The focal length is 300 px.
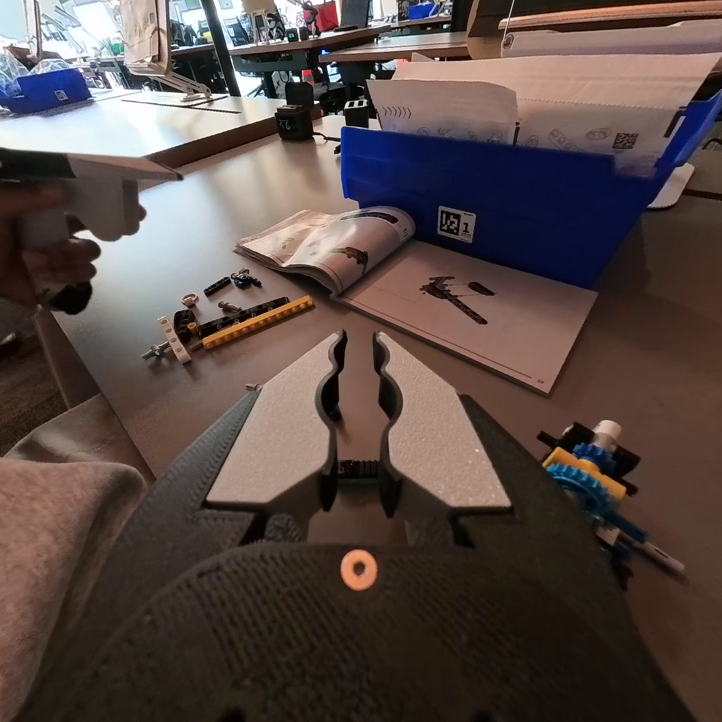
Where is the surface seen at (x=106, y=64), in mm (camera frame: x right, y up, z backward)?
(-3223, 3751, -3837)

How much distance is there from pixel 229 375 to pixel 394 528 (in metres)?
0.165

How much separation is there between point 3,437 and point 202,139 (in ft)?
4.388

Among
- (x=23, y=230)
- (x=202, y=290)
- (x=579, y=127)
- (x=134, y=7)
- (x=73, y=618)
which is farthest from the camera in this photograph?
(x=134, y=7)

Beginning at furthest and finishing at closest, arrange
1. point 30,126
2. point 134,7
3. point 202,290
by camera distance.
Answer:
1. point 30,126
2. point 134,7
3. point 202,290

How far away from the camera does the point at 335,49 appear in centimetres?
207.2

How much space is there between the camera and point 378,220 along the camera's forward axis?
317mm

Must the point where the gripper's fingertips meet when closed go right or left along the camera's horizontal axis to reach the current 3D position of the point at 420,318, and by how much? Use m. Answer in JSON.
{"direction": "right", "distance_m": 0.051}

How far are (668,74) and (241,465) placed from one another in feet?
0.925

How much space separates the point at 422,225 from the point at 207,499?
0.335 m

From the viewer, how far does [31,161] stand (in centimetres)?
19.9

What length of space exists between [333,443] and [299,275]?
10.88 inches

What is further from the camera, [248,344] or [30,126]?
[30,126]

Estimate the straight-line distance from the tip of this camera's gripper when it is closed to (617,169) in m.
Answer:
0.216

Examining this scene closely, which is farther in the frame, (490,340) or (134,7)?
(134,7)

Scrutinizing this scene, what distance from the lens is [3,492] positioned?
152 mm

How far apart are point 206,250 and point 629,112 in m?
0.406

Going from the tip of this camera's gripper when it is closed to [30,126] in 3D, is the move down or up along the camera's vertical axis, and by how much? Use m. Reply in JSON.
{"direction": "up", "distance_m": 0.761}

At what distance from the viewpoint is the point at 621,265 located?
0.929 ft

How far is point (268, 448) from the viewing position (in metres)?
0.076

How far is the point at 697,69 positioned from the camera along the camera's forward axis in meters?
0.158

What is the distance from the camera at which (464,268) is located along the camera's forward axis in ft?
0.975

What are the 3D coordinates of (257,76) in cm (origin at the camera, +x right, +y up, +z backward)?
(-164.7, 453.9, -483.3)

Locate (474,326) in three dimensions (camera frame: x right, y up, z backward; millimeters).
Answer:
(92, 28, -245)

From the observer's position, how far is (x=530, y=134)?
0.711ft

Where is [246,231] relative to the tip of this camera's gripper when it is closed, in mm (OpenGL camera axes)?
(-153, 158, -253)

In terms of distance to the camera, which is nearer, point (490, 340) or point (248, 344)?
point (490, 340)
